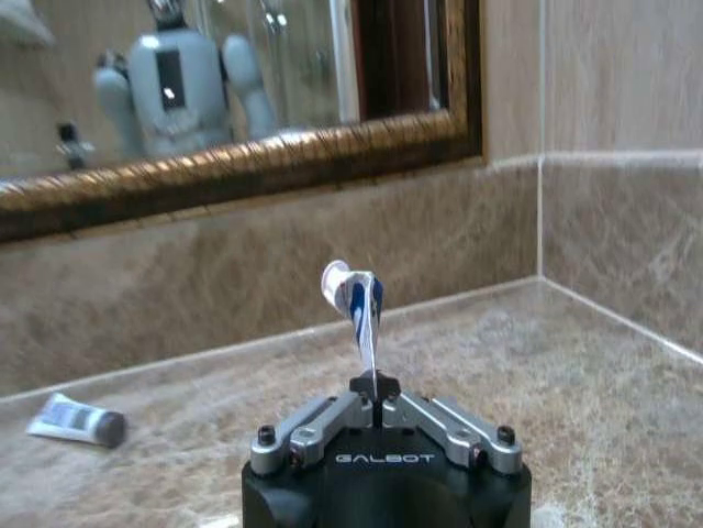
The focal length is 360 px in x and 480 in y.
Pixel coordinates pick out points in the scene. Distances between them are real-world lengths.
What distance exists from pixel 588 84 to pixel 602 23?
1.75 inches

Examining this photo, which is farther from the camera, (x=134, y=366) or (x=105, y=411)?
(x=134, y=366)

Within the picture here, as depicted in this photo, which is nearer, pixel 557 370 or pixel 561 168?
pixel 557 370

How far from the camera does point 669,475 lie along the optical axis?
0.211 meters

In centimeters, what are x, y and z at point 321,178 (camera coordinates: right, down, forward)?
(-3.8, -8.2, 42.3)

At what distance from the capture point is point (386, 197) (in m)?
0.441

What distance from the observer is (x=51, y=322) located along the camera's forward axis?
15.92 inches

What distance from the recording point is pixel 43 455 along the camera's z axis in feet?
1.021

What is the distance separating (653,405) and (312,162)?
347mm

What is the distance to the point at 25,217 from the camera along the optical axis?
37.9 centimetres

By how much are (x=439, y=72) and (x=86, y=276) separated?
1.453 ft

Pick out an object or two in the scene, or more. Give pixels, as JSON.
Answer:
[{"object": "blue-and-white tube", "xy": [354, 300]}]

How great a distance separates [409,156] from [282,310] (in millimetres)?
208

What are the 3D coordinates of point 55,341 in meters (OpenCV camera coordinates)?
(-0.340, 0.059, 0.408)

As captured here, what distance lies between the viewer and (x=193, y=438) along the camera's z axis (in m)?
0.304

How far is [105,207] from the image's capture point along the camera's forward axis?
15.32 inches

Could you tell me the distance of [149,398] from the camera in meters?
0.366
